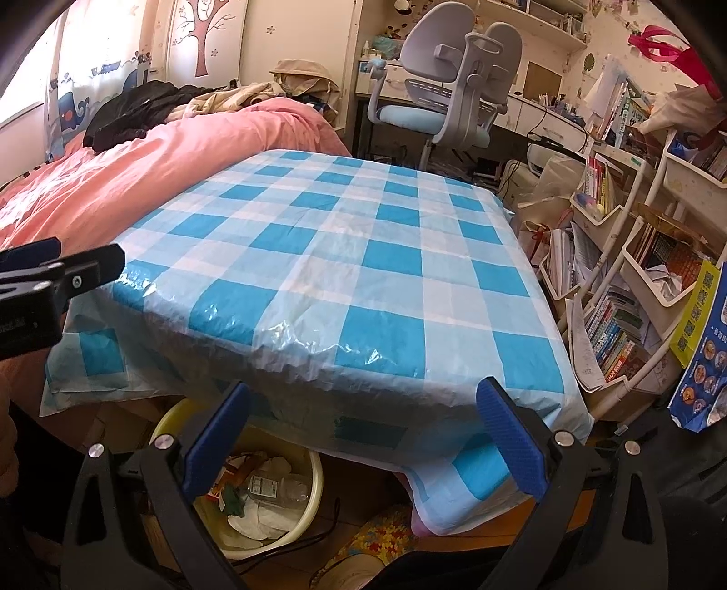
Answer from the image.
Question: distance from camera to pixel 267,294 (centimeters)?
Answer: Around 20.3 centimeters.

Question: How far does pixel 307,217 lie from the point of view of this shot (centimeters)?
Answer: Around 31.3 centimeters.

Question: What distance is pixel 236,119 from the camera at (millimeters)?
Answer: Around 573 millimeters.

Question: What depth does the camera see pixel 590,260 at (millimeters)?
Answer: Around 736 millimeters.

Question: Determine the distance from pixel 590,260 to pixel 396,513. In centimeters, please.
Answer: Around 97.2 centimeters.

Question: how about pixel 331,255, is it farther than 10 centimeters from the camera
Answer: Yes.

